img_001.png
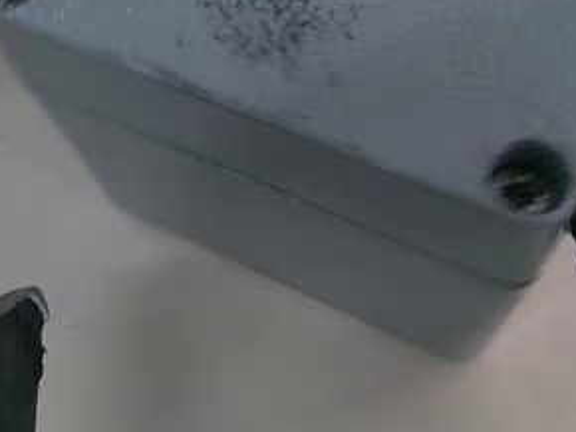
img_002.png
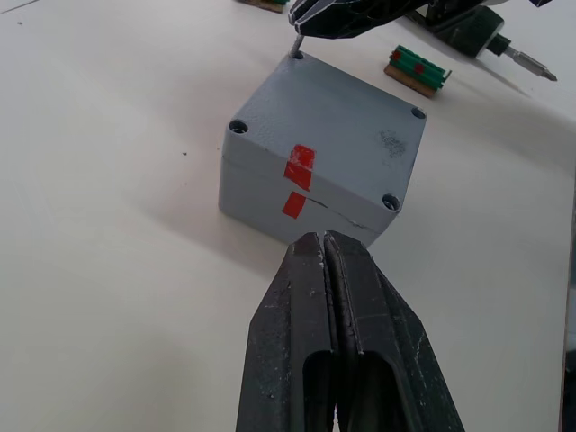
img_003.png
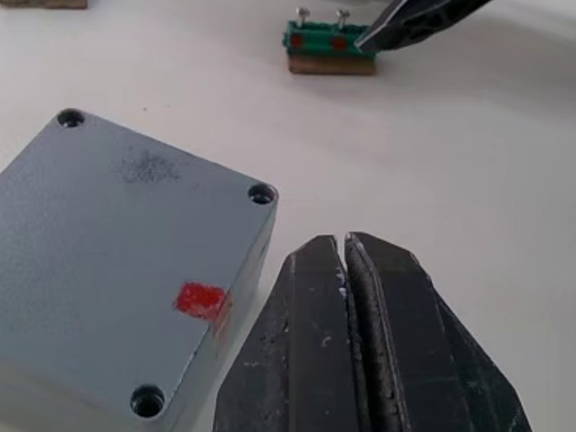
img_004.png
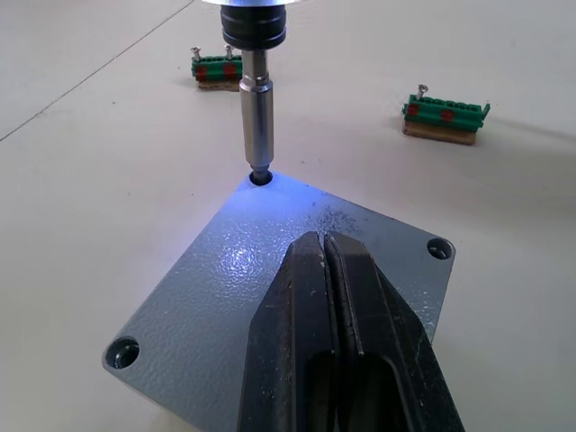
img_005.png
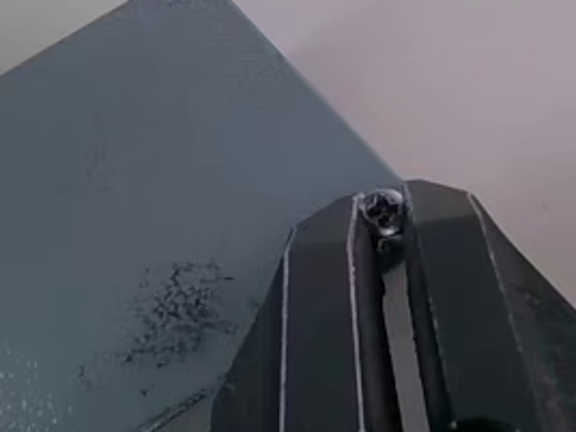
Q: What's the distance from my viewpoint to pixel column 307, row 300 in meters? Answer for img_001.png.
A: 0.127 m.
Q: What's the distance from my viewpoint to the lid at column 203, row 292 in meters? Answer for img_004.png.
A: 0.099 m.
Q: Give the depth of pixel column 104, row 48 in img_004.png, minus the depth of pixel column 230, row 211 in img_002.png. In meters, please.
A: 0.096 m.
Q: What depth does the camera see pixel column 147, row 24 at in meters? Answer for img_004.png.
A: 0.300 m.
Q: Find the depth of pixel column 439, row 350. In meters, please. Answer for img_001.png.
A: 0.119 m.
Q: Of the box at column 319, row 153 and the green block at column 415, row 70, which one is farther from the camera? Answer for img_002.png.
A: The green block.
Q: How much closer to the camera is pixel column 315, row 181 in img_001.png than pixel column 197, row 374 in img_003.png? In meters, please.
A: 0.072 m.
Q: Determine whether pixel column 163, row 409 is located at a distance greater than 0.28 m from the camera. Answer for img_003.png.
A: No.
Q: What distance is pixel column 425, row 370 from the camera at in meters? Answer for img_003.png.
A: 0.065 m.
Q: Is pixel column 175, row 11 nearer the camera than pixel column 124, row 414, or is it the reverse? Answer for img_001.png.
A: Pixel column 175, row 11.
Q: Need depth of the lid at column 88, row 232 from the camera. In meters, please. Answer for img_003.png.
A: 0.162 m.
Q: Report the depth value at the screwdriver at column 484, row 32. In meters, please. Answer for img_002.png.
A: 0.315 m.
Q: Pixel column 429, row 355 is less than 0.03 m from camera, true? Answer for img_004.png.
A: No.
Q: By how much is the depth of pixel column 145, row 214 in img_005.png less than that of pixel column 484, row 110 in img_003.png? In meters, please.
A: 0.191 m.
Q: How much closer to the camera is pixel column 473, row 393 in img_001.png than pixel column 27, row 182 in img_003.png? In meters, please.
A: 0.048 m.
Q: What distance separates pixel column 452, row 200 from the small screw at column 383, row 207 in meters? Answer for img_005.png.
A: 0.009 m.
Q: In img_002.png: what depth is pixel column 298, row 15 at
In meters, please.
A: 0.188 m.
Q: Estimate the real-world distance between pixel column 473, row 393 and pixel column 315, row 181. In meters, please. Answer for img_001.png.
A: 0.051 m.
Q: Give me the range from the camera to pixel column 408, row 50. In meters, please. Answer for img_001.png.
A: 0.081 m.
